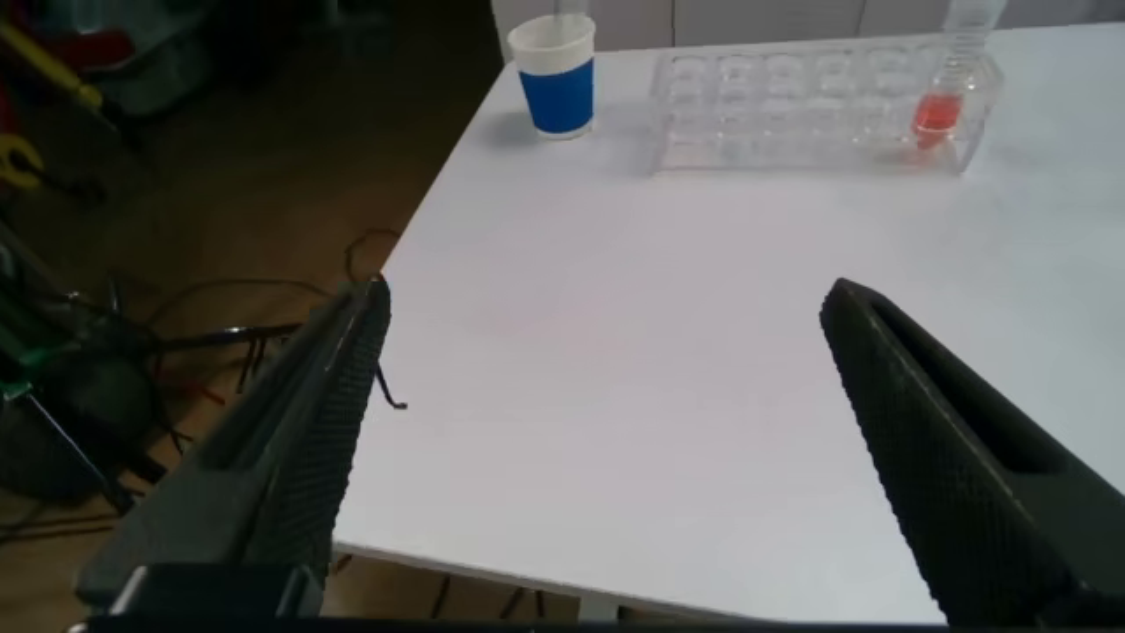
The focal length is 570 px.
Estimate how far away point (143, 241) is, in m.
2.015
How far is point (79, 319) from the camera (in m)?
1.242
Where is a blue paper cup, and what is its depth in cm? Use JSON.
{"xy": [549, 41], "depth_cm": 51.1}
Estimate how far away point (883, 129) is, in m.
0.426
